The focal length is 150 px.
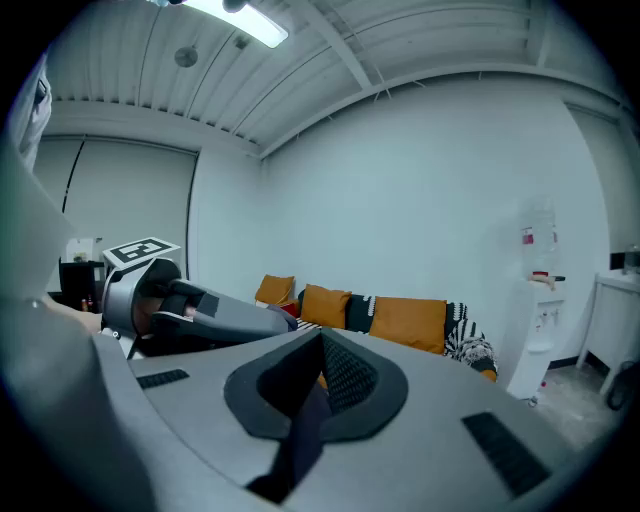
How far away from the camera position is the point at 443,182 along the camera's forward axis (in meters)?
0.937

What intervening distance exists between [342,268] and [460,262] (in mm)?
1030

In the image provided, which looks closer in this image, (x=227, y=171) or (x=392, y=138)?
(x=392, y=138)

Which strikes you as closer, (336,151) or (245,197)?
(336,151)

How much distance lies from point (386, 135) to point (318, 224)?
3.870ft

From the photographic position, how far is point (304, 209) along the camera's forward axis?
1821 millimetres

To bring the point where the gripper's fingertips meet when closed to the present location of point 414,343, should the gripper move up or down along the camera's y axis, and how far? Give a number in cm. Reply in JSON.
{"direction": "down", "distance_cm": 51.5}

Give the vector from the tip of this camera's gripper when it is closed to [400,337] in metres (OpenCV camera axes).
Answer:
(0.534, 0.496, 0.754)

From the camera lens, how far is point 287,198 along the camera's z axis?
201.5 cm

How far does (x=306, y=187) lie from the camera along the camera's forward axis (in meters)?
1.802

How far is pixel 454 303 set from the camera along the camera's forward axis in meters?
0.875

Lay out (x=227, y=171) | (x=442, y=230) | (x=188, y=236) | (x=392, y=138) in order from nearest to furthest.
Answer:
(x=442, y=230) → (x=392, y=138) → (x=188, y=236) → (x=227, y=171)

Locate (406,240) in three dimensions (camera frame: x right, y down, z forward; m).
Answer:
(0.706, -0.117, 1.146)

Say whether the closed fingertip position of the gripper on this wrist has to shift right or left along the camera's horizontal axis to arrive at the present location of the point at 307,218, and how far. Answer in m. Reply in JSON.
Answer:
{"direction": "left", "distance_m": 0.154}

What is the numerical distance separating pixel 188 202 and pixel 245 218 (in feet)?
2.781

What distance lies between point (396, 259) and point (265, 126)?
8.063ft

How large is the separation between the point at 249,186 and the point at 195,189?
0.833 meters

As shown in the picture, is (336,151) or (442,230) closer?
(442,230)

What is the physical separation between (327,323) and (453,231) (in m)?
1.285

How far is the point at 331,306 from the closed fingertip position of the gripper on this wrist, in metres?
1.252

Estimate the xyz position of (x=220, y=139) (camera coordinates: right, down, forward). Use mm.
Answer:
(-1504, -1729, 1686)

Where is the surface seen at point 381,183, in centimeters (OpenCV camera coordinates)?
(55.7, -65.6, 126.0)

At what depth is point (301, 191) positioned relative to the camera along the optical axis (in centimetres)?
185.2

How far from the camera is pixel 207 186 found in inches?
66.32

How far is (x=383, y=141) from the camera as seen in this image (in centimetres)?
121.4

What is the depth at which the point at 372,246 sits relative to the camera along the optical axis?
1.326m

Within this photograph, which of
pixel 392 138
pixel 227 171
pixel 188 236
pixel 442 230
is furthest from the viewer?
pixel 227 171
